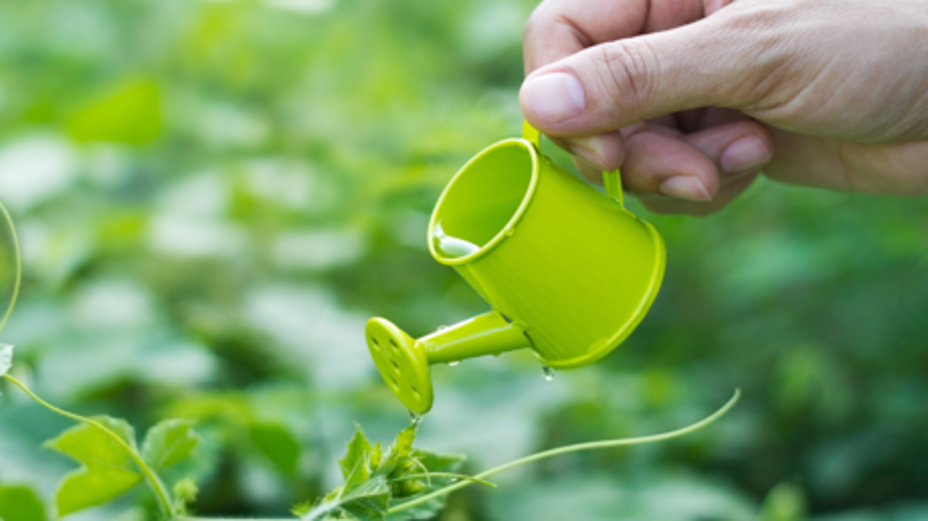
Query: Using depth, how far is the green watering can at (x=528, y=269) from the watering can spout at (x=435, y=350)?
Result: 0.032 metres
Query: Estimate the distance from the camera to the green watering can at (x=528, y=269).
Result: 0.290 metres
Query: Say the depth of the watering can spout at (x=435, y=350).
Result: 0.287 metres
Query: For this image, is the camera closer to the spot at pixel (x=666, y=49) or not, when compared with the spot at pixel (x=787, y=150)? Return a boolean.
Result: True
